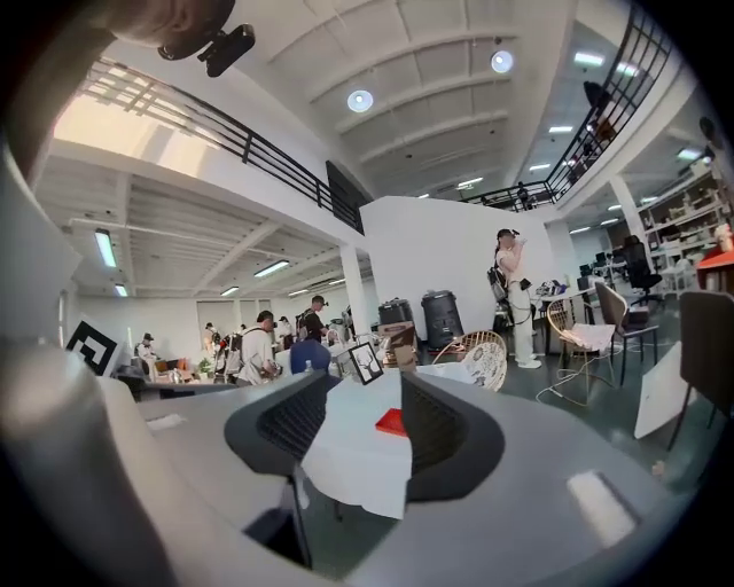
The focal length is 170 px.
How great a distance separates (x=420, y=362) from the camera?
2.390 metres

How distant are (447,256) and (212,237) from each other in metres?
4.305

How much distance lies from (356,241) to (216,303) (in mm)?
5201

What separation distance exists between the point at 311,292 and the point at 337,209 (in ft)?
11.073

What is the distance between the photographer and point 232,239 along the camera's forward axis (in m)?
2.563

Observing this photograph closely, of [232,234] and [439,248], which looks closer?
[232,234]

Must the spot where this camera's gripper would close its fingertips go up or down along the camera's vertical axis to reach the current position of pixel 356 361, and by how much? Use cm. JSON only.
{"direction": "down", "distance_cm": 32.0}

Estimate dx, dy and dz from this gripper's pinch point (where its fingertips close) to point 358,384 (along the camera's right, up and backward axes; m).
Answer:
(-0.022, -0.440, -0.724)

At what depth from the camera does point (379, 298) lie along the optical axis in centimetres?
381.1

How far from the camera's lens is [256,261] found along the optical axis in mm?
3691

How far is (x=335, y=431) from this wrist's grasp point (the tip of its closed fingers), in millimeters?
555

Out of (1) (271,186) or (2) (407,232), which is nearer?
(1) (271,186)

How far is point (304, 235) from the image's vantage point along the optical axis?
3158 millimetres

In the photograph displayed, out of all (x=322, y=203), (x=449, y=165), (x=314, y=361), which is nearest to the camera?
(x=314, y=361)

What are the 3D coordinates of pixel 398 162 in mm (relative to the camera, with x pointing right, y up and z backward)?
(1075, 3955, -4636)

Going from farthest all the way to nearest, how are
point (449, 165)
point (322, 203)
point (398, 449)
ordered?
point (449, 165)
point (322, 203)
point (398, 449)

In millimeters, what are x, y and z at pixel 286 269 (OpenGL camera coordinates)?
(-2225, 556, -4710)

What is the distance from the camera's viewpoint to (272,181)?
187.7cm

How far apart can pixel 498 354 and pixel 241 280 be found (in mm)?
5856

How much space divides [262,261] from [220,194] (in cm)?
267.1

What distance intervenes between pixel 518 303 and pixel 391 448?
1.851 metres

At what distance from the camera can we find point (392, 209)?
3.757 meters

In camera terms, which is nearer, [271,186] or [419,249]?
[271,186]

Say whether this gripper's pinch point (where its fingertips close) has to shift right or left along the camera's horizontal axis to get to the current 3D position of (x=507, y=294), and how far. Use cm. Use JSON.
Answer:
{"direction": "right", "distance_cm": 154.1}

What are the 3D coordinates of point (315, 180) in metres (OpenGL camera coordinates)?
(-0.923, 2.101, -2.967)

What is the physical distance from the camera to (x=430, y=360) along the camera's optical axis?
2.401 m

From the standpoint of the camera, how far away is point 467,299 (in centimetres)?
297.8
